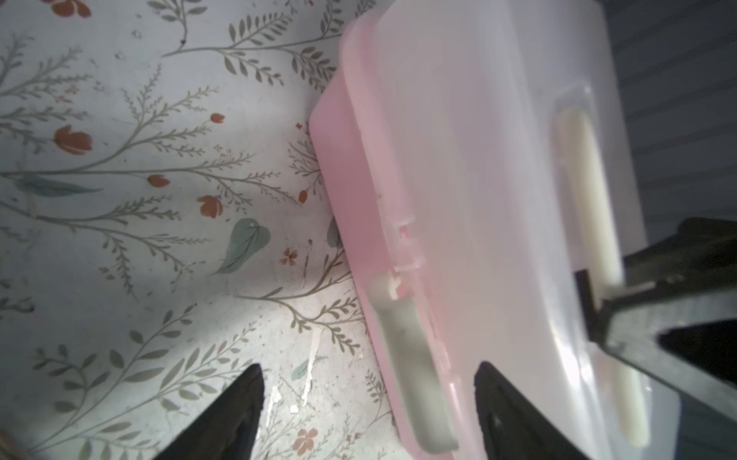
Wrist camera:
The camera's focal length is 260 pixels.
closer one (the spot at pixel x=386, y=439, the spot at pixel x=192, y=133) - The spot at pixel x=192, y=133.
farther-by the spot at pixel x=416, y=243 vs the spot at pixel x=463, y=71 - 3 cm.
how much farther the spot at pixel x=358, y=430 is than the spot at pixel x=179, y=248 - 5 cm.
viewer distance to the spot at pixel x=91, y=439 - 10 cm.
